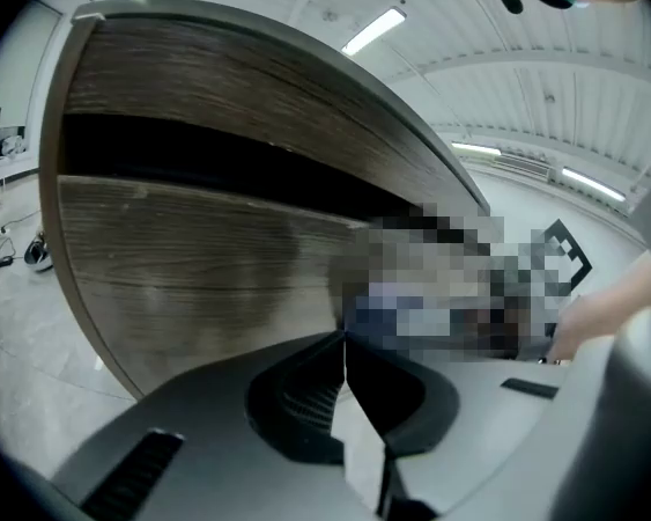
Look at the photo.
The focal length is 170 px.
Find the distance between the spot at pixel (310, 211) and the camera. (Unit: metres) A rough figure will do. The spot at pixel (310, 211) lies at roughly 0.11m from the camera.
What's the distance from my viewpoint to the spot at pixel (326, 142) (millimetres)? The estimated depth of the spot at pixel (326, 142) from the camera is 87mm.
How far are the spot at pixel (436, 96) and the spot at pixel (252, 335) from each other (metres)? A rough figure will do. The segment joining the spot at pixel (436, 96) and the spot at pixel (252, 335) has a length of 4.06m.
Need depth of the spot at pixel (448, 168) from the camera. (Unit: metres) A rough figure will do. The spot at pixel (448, 168) sits 0.14m from the camera.
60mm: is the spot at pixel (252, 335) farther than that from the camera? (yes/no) Yes
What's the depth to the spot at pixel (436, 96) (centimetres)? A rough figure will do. From the lens, the spot at pixel (436, 96) is about 201cm away.
